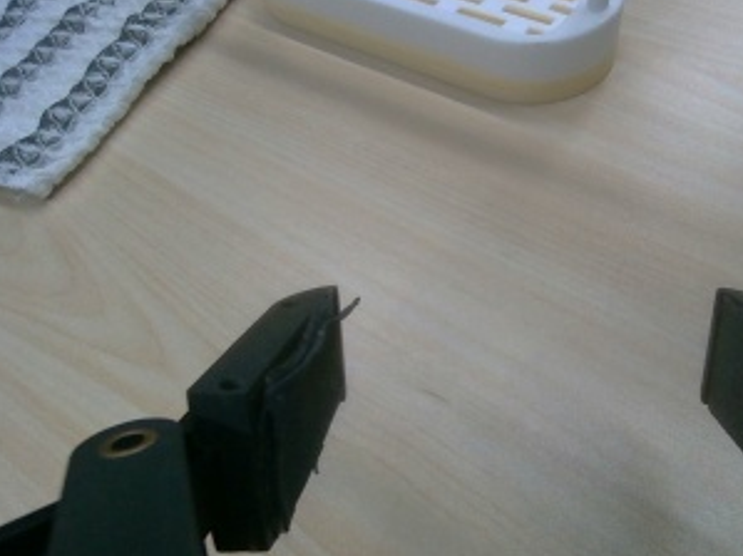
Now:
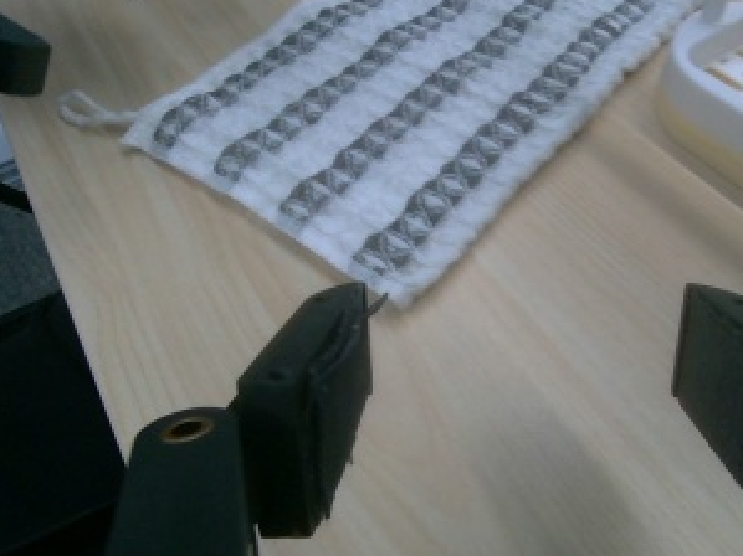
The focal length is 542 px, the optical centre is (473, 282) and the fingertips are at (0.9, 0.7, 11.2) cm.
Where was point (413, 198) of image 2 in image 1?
[45, 115]
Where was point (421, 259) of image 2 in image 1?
[53, 155]
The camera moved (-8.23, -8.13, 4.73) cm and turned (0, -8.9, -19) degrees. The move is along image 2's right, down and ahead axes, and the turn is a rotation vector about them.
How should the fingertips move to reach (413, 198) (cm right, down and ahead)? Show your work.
Same point in image 1: (45, 115)
Lens distortion: small
With the camera's turn undone = (45, 115) rotated by (0, 8.9, 19) degrees = (234, 25)
Disparity in x = 234 - 413 = -179 px
Pixels from centre = 234 - 473 = -239 px
Depth = (focal length * move right - pixels from centre * move ahead) / disparity = (542 * (-8.23) - (-239) * 4.73) / (-179) = (-4460.66 - (-1130.47)) / (-179) = -3330.19 / (-179) = 18.6 cm
Right of the camera = (x - centre x) * depth / focal length = (413 - 473) * 18.6 / 542 = -2.1 cm
Down from the camera = (y - centre y) * depth / focal length = (198 - 282) * 18.6 / 542 = -2.9 cm
Offset = (right, down, depth) - fingertips = (-2.1, -2.9, 18.6) - (0.9, 0.7, 11.2) = (-3.0, -3.6, 7.4) cm
Between the fingers? no
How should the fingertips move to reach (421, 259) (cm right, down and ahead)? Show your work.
Same point in image 1: (53, 155)
Lens distortion: small
With the camera's turn undone = (53, 155) rotated by (0, 8.9, 19) degrees = (229, 62)
Disparity in y = 62 - 259 = -197 px
Pixels from centre = 62 - 282 = -220 px
Depth = (focal length * move down - pixels from centre * move ahead) / disparity = (542 * (-8.13) - (-220) * 4.73) / (-197) = (-4406.46 - (-1040.6)) / (-197) = -3365.86 / (-197) = 17.1 cm
Right of the camera = (x - centre x) * depth / focal length = (421 - 473) * 17.1 / 542 = -1.6 cm
Down from the camera = (y - centre y) * depth / focal length = (259 - 282) * 17.1 / 542 = -0.7 cm
Offset = (right, down, depth) - fingertips = (-1.6, -0.7, 17.1) - (0.9, 0.7, 11.2) = (-2.5, -1.4, 5.9) cm
Between the fingers? no
